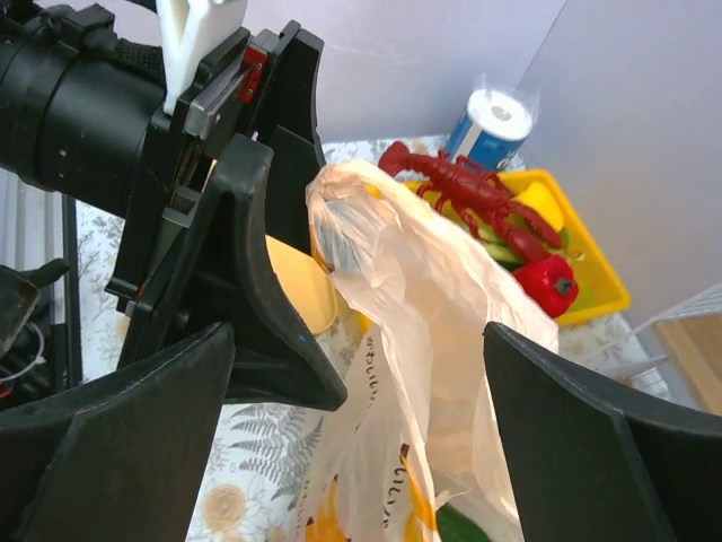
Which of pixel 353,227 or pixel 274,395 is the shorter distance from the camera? pixel 274,395
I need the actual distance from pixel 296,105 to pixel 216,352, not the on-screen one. around 12.3 cm
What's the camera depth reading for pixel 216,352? around 13.2 cm
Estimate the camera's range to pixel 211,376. around 12.8 cm
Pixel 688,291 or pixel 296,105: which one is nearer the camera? pixel 296,105
